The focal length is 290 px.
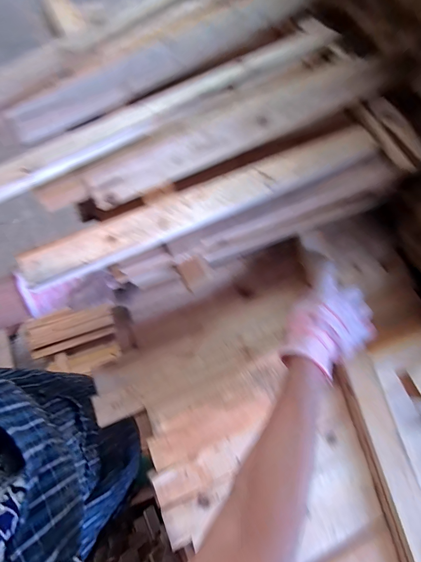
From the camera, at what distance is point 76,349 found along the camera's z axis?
4.218ft

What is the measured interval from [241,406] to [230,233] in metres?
0.25

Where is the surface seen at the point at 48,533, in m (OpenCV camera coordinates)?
(-0.131, 0.205, 0.239)

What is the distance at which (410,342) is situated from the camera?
0.46m

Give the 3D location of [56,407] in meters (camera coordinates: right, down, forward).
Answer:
(-0.233, 0.192, 0.446)

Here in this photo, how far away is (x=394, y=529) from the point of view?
1.204ft

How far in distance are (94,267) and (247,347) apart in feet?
0.83

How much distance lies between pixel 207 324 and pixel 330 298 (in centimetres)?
19.0

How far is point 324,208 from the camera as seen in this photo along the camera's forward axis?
0.46 m

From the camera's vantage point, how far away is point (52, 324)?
1.26 meters

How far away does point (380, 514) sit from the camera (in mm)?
376

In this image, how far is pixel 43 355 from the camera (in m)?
1.24

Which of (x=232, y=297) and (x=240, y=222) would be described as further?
(x=232, y=297)

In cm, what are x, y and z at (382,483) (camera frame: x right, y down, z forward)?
(22.4, 26.2, 38.2)

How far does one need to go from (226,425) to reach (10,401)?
272mm

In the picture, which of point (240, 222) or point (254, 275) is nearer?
point (240, 222)

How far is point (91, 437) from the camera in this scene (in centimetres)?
49.1

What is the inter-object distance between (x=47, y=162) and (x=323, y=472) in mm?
538

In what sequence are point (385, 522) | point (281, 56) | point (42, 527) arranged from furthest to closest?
point (281, 56) → point (385, 522) → point (42, 527)

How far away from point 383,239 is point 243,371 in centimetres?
36.1

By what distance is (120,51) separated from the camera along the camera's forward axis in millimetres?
429

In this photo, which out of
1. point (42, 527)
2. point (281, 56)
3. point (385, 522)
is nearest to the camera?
point (42, 527)

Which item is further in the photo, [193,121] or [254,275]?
[254,275]
